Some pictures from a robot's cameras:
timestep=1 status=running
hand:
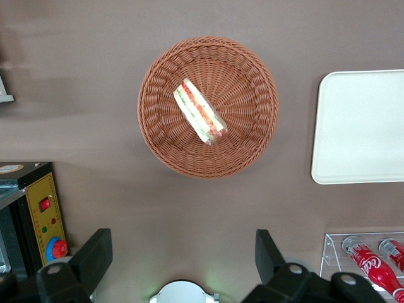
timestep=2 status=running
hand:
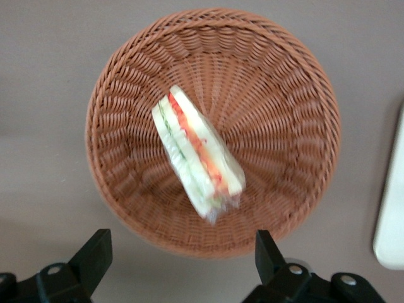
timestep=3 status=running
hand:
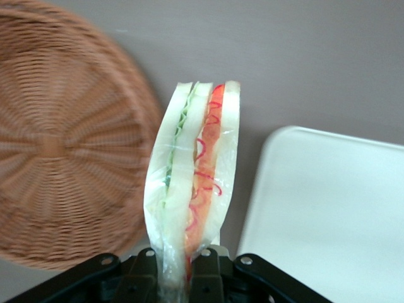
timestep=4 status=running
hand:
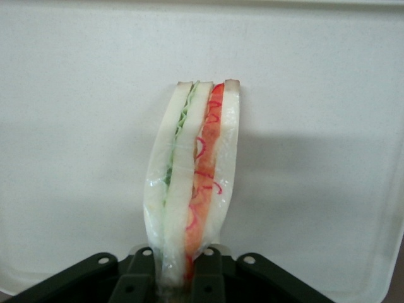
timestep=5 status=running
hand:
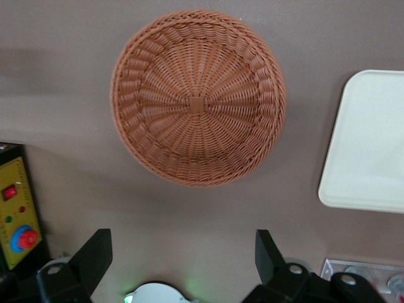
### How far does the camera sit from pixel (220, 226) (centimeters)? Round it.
56 cm

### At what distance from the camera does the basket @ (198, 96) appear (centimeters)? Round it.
44 cm

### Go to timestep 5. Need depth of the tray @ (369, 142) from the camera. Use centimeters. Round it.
45 cm

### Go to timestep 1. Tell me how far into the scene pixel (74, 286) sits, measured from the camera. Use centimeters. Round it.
9 cm

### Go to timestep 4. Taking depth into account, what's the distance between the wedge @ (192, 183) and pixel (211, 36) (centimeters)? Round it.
12 cm

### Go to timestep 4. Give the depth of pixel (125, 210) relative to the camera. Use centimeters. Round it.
22 cm

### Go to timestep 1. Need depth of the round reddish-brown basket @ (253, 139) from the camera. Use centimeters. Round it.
55 cm

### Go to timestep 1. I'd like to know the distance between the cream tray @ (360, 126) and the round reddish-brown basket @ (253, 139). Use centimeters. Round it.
26 cm

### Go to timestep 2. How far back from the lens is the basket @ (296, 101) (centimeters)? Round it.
30 cm

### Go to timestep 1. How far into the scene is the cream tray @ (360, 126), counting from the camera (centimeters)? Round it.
57 cm

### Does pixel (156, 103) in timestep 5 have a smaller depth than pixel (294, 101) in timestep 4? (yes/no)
no

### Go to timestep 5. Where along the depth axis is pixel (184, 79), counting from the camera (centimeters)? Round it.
43 cm

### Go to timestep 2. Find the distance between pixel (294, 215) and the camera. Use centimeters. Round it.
30 cm

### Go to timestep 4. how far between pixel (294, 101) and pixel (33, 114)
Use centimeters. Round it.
21 cm

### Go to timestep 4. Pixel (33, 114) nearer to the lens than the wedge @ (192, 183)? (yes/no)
no

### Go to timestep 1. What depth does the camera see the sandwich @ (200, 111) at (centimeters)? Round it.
46 cm

